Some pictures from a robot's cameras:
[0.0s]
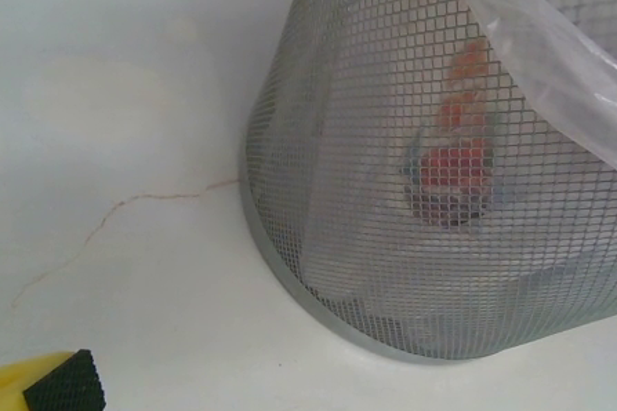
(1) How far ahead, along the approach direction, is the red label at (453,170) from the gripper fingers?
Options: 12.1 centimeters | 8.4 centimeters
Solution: 8.4 centimeters
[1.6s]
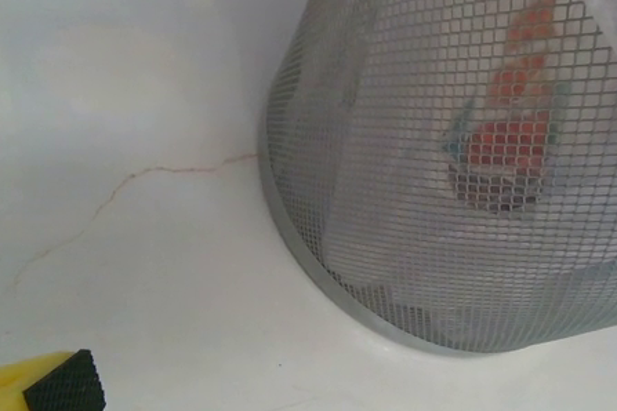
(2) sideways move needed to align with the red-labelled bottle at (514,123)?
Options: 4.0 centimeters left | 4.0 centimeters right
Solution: 4.0 centimeters right
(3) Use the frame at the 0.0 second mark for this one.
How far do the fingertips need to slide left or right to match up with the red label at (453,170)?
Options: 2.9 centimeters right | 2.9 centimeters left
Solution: 2.9 centimeters right
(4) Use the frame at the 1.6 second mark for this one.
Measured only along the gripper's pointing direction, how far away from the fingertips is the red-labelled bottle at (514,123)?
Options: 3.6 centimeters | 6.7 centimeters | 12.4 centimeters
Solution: 6.7 centimeters
